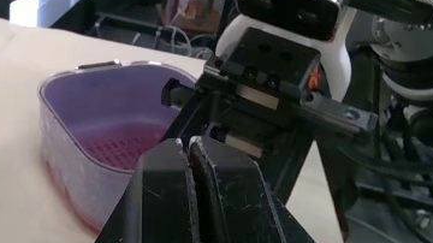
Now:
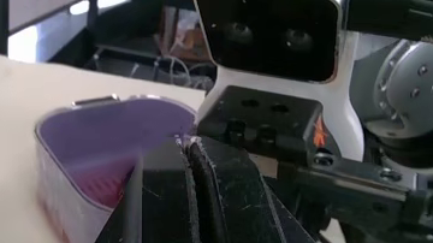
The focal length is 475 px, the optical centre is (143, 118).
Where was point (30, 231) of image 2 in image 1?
[34, 189]
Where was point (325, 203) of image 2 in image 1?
moved
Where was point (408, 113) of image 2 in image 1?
moved
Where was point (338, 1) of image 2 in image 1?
moved
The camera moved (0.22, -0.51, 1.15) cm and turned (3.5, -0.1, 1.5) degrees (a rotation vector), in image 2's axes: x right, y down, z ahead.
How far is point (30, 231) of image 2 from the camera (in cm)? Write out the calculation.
Same point in image 1: (34, 189)
Lens distortion: small
With the camera's turn undone = (34, 189) rotated by (-3.5, 0.1, -1.5) degrees = (36, 222)
Parallax in y = 222 - 231 = -9 px, too small to triangulate
Estimated depth ≈ 36.9 cm
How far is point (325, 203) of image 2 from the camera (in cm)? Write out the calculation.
Same point in image 1: it moved, so can't triangulate
Estimated depth ≈ 14.3 cm
